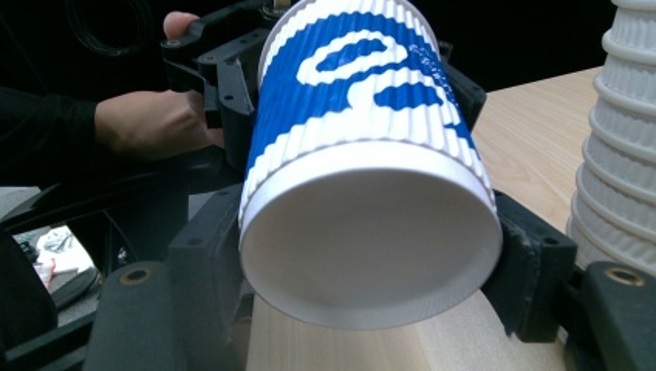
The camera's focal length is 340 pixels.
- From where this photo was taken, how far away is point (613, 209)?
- about 129 mm
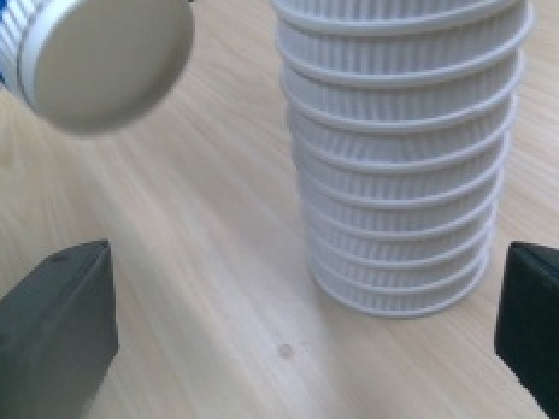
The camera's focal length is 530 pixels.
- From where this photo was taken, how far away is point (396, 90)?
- about 149 mm
